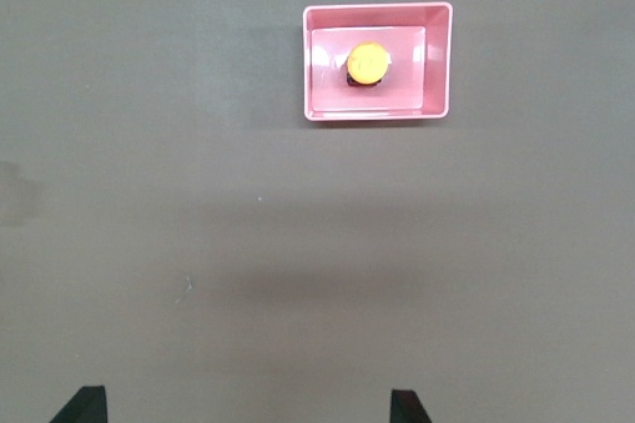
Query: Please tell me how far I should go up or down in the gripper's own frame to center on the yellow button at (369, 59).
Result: Up: 7.2 in
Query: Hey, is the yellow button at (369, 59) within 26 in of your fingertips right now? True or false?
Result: True
